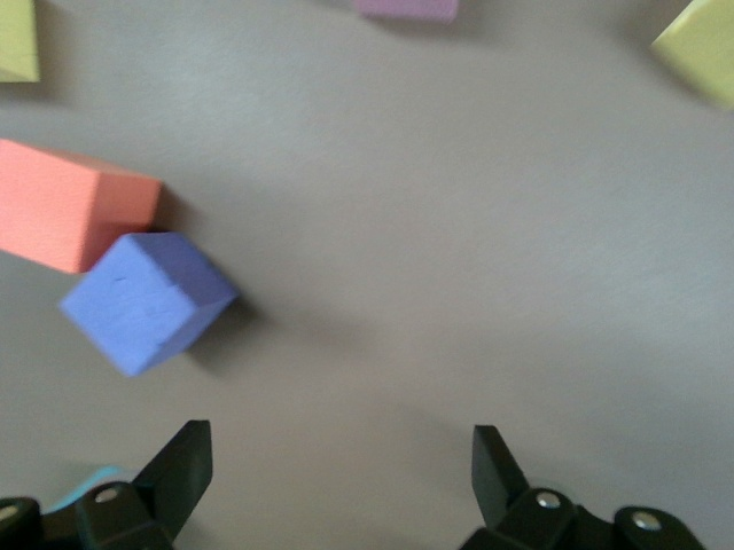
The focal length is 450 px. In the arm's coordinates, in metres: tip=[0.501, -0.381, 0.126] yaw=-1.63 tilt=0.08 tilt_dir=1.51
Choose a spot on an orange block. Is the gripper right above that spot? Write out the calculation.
Orange block: pixel (69, 206)
Spot straight below the gripper: (372, 355)
Offset right in the image ≈ -0.159 m
Offset up in the image ≈ 0.099 m
Image right, in the arm's axes = (cos(yaw), sin(yaw)) = (cos(-1.63), sin(-1.63)) = (-0.059, -0.998)
Image up, in the arm's axes = (-sin(yaw), cos(yaw)) = (0.998, -0.059)
Move = offset right × image right + offset up × image up = -0.159 × (-0.059, -0.998) + 0.099 × (0.998, -0.059) = (0.108, 0.153) m
Goal = tip + move = (0.501, -0.381) + (0.108, 0.153) = (0.609, -0.228) m
Length of the move = √(0.108² + 0.153²) = 0.187 m
Lined up (within 0.02 m)? 0.187 ≥ 0.02, so no
